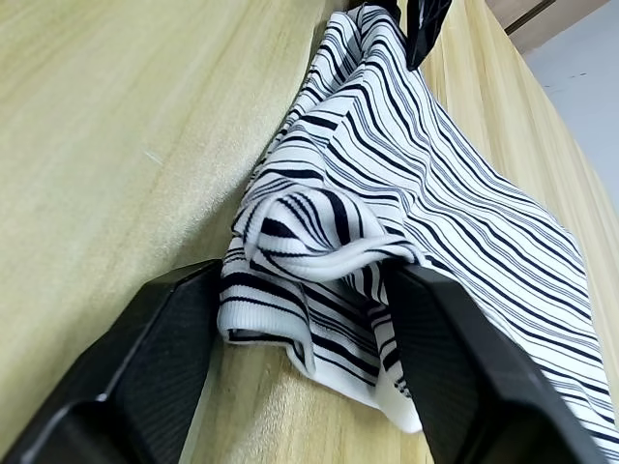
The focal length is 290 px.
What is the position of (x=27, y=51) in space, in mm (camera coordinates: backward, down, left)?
(-91, -63, 90)

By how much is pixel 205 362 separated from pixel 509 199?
261 millimetres

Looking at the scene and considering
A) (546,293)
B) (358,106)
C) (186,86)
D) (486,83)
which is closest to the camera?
(186,86)

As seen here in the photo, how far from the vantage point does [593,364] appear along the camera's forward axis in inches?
7.98

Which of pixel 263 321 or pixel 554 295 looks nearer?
pixel 263 321

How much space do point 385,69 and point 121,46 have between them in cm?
13.8

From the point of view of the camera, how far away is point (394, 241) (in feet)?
0.273

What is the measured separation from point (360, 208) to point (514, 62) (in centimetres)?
61.5

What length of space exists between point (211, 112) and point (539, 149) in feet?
1.515

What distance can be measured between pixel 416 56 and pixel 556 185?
1.085 ft

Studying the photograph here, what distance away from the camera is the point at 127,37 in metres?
0.113

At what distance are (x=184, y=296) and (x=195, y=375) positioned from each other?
0.075ft

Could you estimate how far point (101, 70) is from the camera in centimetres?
10.3

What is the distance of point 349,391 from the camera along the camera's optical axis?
10.8 centimetres

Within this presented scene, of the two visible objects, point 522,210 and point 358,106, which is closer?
point 358,106

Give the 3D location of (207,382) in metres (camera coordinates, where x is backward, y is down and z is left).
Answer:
(-0.089, 0.040, 0.031)

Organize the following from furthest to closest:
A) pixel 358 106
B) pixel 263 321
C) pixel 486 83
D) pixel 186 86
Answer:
pixel 486 83, pixel 358 106, pixel 186 86, pixel 263 321

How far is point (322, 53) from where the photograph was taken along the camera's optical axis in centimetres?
16.9

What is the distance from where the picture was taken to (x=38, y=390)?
0.070 m

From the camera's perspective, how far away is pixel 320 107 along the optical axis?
14.6cm

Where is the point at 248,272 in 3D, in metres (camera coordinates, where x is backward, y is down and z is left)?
(-0.084, 0.007, 0.017)

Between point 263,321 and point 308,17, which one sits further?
point 308,17

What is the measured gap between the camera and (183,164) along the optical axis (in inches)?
4.28
